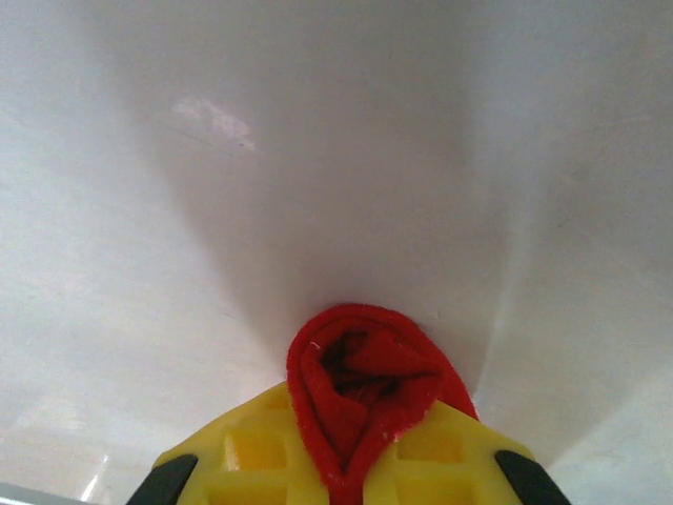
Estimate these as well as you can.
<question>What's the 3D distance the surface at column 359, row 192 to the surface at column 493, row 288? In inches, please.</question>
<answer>About 1.3 in, straight-line.</answer>
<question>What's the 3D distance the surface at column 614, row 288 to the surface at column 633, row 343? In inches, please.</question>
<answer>About 0.7 in, straight-line.</answer>
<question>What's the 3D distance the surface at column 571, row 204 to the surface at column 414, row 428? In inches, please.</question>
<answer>About 1.8 in, straight-line.</answer>
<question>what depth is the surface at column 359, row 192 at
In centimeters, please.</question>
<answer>6.5 cm.</answer>
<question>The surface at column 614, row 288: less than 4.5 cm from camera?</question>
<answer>Nope</answer>
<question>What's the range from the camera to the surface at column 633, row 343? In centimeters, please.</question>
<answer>It's roughly 8.4 cm from the lens.</answer>
